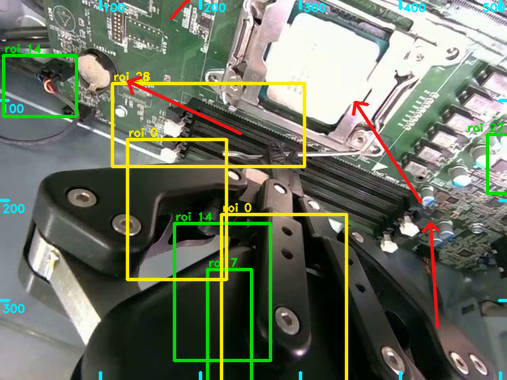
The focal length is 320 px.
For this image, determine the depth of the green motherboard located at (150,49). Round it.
16 centimeters
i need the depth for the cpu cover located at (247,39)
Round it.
14 centimeters
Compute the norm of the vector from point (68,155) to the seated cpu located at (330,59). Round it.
16 centimeters
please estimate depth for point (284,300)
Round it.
7 centimeters
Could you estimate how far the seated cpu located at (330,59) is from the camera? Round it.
14 centimeters
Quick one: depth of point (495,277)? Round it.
20 centimeters
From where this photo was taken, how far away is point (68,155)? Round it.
19 centimeters
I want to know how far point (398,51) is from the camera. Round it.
13 centimeters
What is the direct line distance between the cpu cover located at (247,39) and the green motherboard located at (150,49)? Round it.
6 centimeters
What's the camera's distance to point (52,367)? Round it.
12 centimeters
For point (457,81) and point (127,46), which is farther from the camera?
point (127,46)
